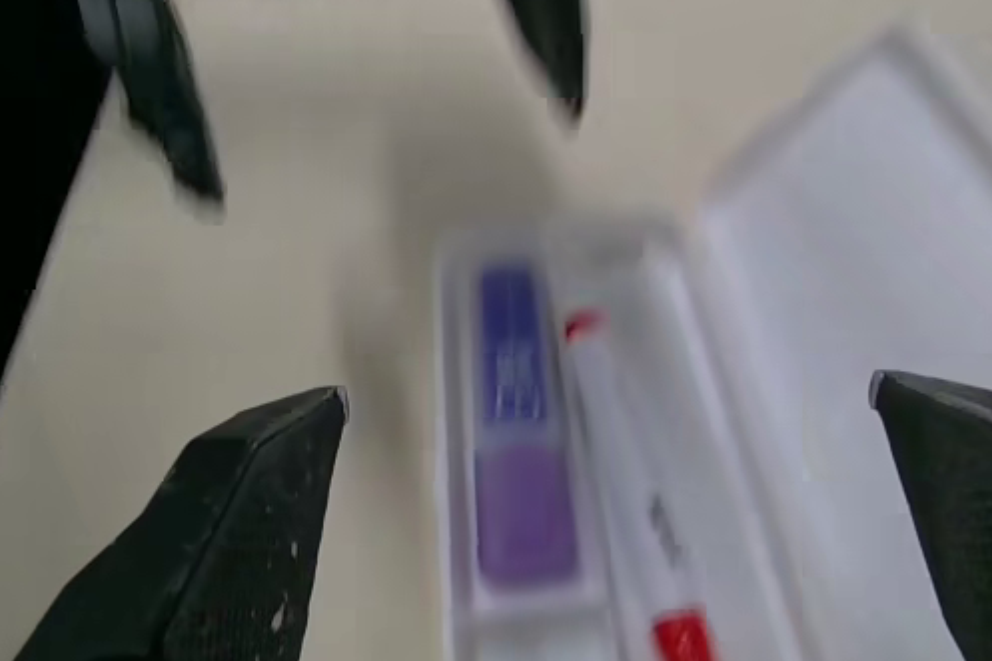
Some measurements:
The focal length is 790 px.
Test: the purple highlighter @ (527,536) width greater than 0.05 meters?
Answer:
No
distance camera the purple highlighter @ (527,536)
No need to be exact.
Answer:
It's 20 centimeters away.
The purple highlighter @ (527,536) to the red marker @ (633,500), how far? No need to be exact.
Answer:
Looks like 4 centimeters.
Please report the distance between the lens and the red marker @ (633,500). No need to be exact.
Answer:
The red marker @ (633,500) sits about 23 centimeters away.
